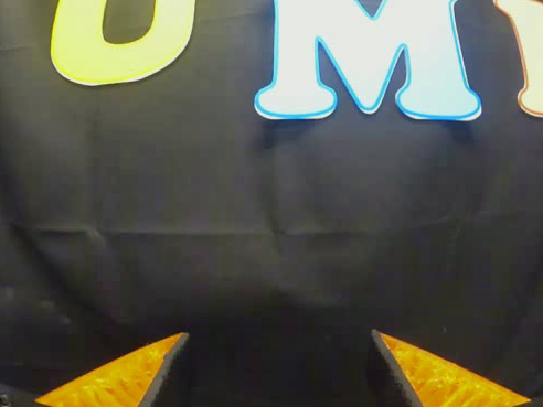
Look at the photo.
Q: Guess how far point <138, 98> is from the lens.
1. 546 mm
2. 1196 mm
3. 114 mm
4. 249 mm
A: 1. 546 mm
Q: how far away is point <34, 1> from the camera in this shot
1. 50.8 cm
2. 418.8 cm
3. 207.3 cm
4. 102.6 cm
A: 1. 50.8 cm
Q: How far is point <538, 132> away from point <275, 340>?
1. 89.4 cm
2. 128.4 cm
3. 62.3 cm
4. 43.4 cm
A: 3. 62.3 cm
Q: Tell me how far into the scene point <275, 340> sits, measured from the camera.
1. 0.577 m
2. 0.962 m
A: 1. 0.577 m
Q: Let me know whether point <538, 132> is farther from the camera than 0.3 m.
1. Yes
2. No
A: 1. Yes
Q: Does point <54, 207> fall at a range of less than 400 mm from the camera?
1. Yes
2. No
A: 2. No
